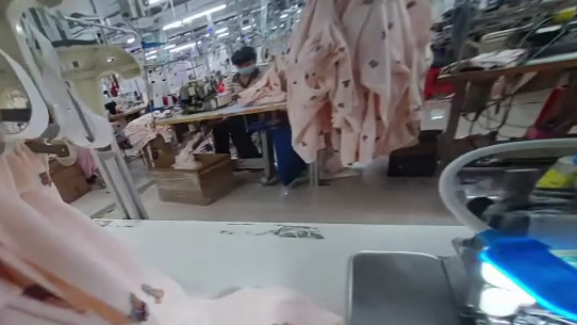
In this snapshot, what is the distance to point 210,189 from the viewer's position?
2424mm

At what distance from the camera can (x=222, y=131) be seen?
2.944 m

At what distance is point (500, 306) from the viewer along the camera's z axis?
0.889 feet

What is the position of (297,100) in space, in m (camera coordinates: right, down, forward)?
(0.017, -0.380, 1.918)

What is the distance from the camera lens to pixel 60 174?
2.178 meters

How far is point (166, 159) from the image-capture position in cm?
287.7

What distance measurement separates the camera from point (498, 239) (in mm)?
263

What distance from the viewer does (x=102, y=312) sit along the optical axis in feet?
0.684

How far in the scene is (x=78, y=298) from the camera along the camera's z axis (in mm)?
202

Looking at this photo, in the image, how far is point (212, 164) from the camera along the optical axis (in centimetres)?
252.4
